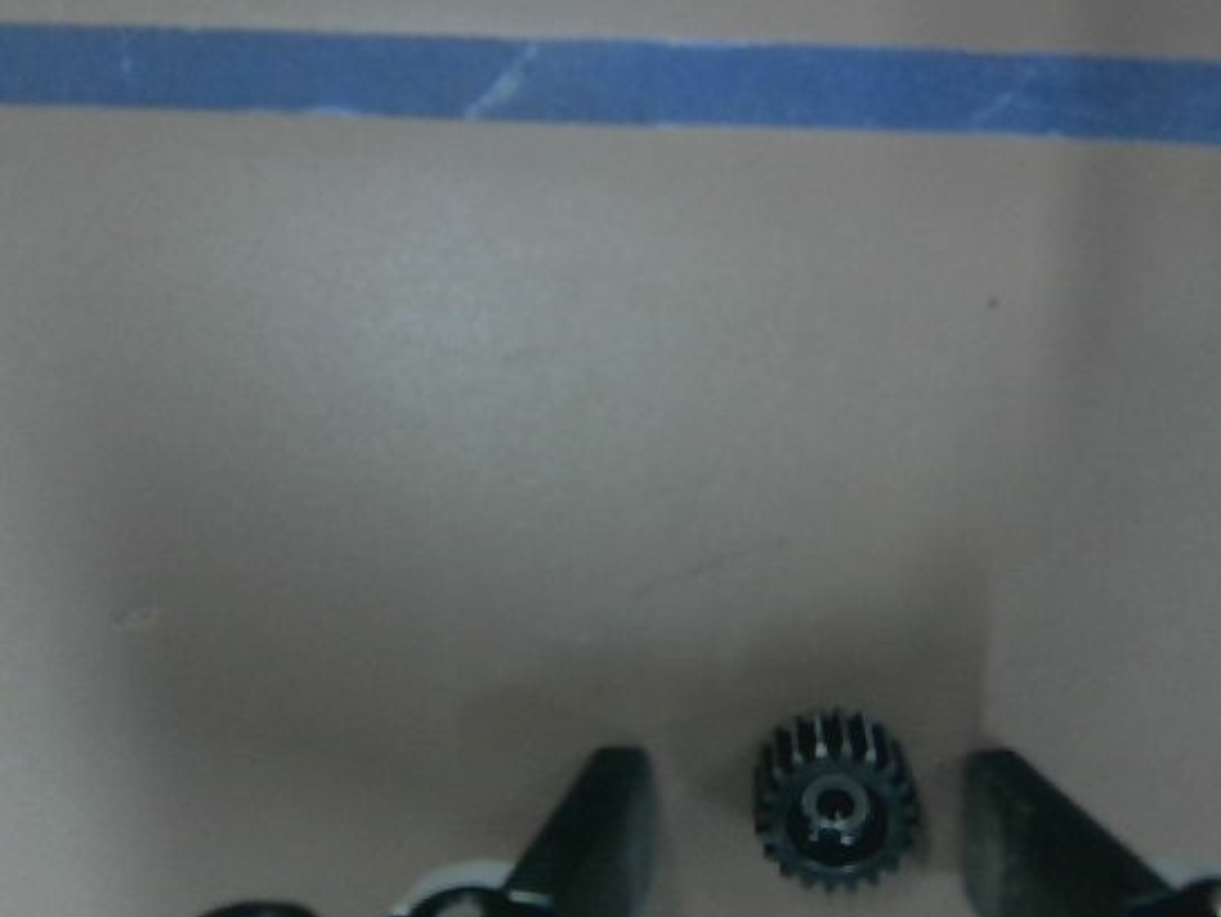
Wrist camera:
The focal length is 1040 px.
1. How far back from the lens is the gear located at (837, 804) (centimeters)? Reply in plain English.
The camera is separated from the gear located at (837, 804) by 14 cm.
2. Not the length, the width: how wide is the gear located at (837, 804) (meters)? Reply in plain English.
The real-world width of the gear located at (837, 804) is close to 0.02 m.
